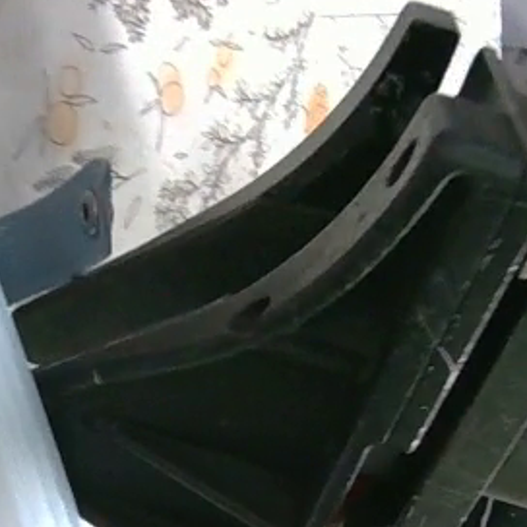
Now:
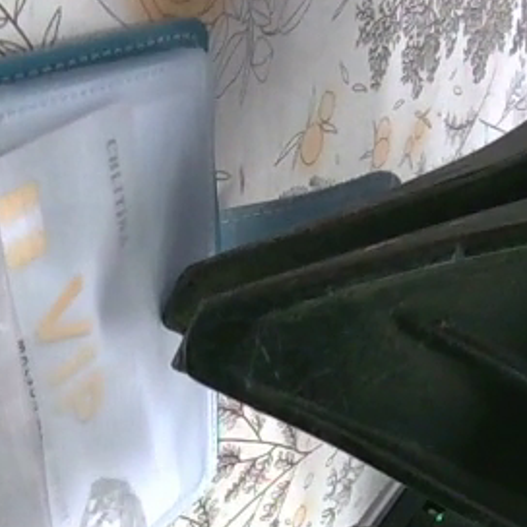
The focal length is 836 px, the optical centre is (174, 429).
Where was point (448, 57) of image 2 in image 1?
out of view
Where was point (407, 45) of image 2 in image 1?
out of view
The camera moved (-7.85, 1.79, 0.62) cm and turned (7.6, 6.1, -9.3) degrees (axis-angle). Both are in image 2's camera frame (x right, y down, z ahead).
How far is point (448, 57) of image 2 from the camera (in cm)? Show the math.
Same point in image 1: out of view, so can't triangulate
Depth by eye ~ 27.7 cm
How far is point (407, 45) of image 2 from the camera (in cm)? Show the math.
Same point in image 1: out of view, so can't triangulate
Depth by eye ~ 24.7 cm
